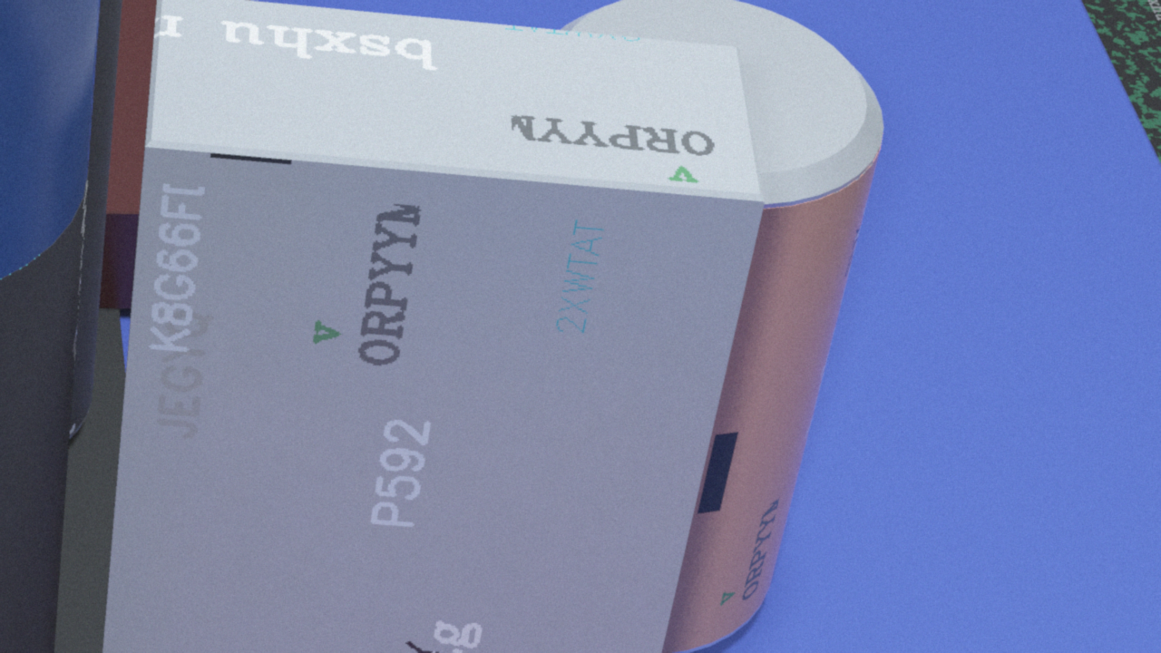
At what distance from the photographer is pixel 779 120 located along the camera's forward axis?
1.998ft

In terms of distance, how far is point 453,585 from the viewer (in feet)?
1.81

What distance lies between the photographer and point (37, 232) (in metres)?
0.49

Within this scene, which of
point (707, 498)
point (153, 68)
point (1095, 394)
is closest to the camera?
point (153, 68)

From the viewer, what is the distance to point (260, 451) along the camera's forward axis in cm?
53.2

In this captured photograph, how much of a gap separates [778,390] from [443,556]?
0.10 m

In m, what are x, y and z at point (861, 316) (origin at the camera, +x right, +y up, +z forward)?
(0.065, 0.002, 0.770)

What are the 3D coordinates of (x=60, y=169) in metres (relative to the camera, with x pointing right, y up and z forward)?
(-0.077, 0.023, 0.491)

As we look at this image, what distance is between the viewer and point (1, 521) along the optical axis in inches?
20.60

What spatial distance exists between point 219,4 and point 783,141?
124 millimetres

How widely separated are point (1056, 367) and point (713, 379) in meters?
0.25

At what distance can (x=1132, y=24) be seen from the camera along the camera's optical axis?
2.13 metres

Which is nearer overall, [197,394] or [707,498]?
[197,394]

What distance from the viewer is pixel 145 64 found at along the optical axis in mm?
754

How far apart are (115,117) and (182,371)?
0.23m

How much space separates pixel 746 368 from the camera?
620 mm

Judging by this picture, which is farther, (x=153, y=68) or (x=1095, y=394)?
(x=1095, y=394)

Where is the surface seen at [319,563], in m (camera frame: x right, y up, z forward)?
(-0.043, -0.039, 0.548)

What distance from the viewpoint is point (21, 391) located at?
1.672 feet

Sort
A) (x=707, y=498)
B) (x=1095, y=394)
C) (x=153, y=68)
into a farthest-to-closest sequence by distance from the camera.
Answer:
1. (x=1095, y=394)
2. (x=707, y=498)
3. (x=153, y=68)

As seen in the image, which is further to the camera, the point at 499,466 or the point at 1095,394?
the point at 1095,394

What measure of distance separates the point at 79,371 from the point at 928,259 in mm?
220

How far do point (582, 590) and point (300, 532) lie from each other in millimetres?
49
